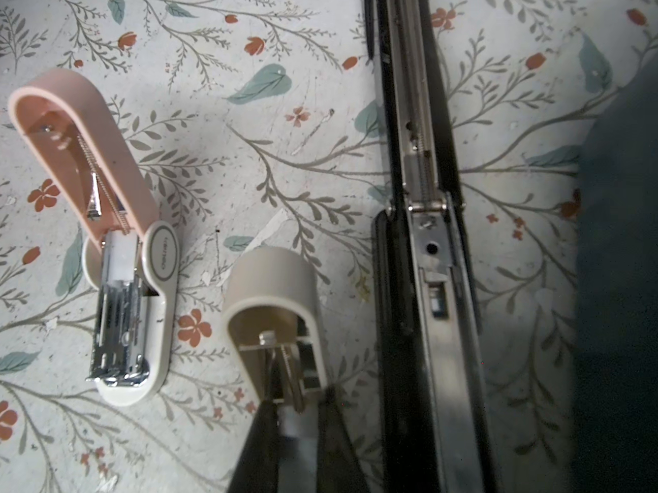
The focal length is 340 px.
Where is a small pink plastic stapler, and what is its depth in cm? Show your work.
Location: (58, 110)
Edges: (62, 69), (155, 388)
Size in pixels = √((155 - 62)² + (388 - 69)²) = 332 px
Actual size ≈ 10.7 cm
Depth = focal length · actual size / size in pixels = 340 · 10.7 / 332 = 11.0 cm
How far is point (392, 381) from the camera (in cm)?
11.7
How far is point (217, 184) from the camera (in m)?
0.161
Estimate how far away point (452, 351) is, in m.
0.103
